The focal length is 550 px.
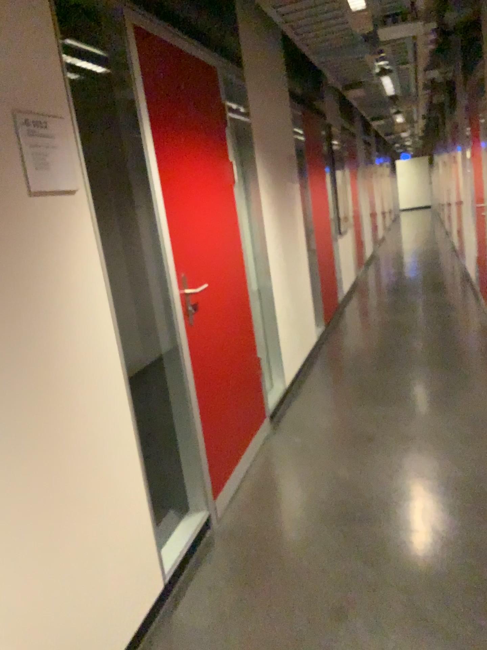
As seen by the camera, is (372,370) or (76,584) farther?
(372,370)

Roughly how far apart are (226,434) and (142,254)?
1.02 metres

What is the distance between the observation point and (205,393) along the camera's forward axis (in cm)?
248

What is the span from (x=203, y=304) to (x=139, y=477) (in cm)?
91

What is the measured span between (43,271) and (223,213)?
5.04 ft

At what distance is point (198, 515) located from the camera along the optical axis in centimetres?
250

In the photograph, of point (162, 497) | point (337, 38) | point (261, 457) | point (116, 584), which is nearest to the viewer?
point (116, 584)

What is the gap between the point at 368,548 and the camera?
2156 mm

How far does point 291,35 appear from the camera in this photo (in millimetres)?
3455

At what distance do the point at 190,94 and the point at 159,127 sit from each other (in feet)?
1.50

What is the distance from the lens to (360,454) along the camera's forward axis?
2.92m

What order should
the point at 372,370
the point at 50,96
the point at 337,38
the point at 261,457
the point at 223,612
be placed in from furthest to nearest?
the point at 372,370, the point at 337,38, the point at 261,457, the point at 223,612, the point at 50,96

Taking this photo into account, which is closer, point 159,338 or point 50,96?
point 50,96

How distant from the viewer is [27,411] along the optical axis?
1.38 meters

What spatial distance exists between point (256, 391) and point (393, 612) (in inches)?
61.8

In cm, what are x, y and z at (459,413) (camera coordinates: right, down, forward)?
(128, 57, 323)

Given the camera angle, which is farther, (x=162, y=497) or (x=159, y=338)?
(x=162, y=497)

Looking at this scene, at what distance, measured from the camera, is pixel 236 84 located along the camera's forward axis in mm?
3219

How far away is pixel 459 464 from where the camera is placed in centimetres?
267

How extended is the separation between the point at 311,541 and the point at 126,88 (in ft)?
6.34

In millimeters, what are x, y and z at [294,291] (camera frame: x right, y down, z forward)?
(405, -202, 4270)

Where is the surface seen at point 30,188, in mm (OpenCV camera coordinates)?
(-558, -342, 1439)

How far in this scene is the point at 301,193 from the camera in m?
4.79
